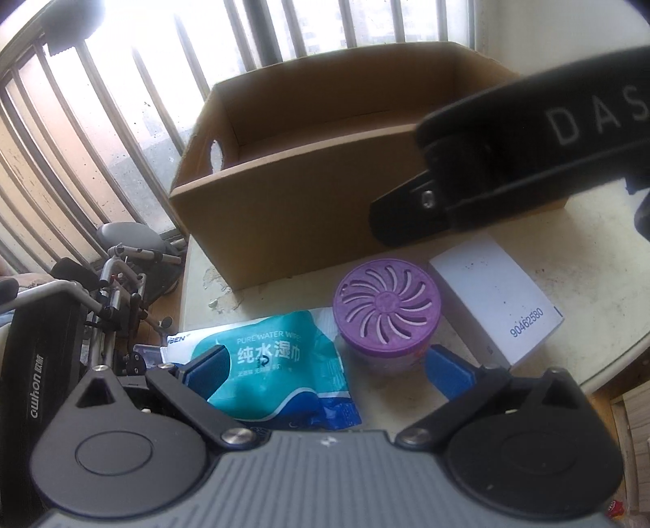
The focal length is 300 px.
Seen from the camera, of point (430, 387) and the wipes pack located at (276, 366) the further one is point (430, 387).
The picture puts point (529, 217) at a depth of 27 cm.
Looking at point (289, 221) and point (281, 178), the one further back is point (289, 221).
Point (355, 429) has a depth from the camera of 19 cm.
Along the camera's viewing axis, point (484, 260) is 21 cm out.
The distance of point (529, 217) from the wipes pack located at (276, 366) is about 29 cm.
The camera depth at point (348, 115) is 43 cm.
